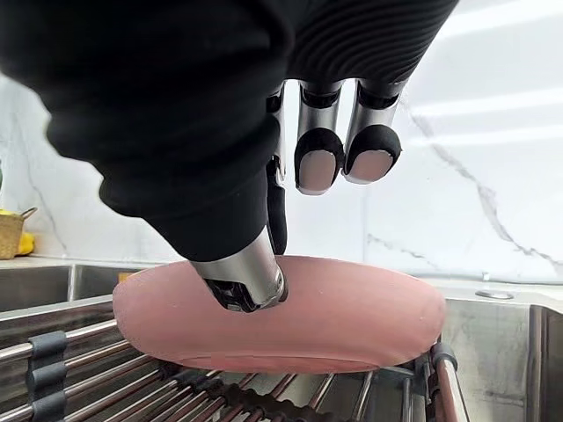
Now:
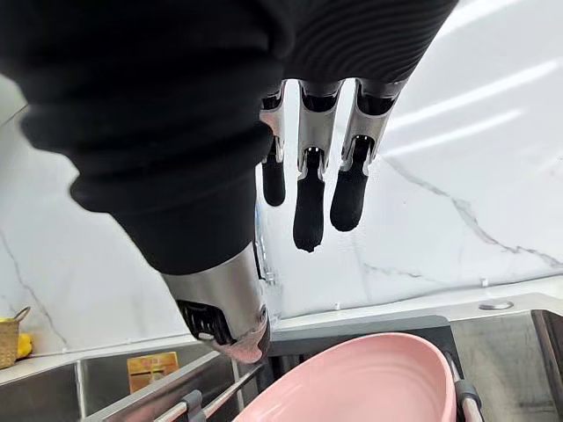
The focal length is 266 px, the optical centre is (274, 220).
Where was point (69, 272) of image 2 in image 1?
[78, 183]
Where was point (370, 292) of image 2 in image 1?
[367, 262]
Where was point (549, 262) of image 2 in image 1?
[559, 270]
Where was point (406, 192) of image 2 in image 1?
[432, 169]
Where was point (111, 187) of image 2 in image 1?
on the gripper
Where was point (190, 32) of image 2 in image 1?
on the gripper
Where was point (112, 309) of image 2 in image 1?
[113, 227]
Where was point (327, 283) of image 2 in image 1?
[326, 245]
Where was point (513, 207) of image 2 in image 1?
[540, 207]
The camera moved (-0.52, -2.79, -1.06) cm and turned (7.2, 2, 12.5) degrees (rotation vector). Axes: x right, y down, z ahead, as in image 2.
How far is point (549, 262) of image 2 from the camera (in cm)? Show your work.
Same point in image 1: (559, 270)
Lens distortion: small
With the camera's turn undone = (559, 270) rotated by (-7.2, -2, -12.5) degrees = (552, 241)
Parallax in y = 241 - 262 = -21 px
Pixels from centre = 241 - 220 = 21 px
Depth = (focal length × move down - pixels from centre × move ahead) / parallax = (266 × (-2.79) - 21 × (-1.06)) / (-21) = (-742.14 - (-22.26)) / (-21) = -719.88 / (-21) = 34.3 cm
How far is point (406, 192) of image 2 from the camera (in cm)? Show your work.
Same point in image 1: (432, 169)
Lens distortion: small
With the camera's turn undone = (432, 169) rotated by (-7.2, -2, -12.5) degrees = (406, 173)
Parallax in y = 173 - 192 = -19 px
Pixels from centre = 173 - 220 = -47 px
Depth = (focal length × move down - pixels from centre × move ahead) / parallax = (266 × (-2.79) - (-47) × (-1.06)) / (-19) = (-742.14 - 49.82) / (-19) = -791.96 / (-19) = 41.7 cm
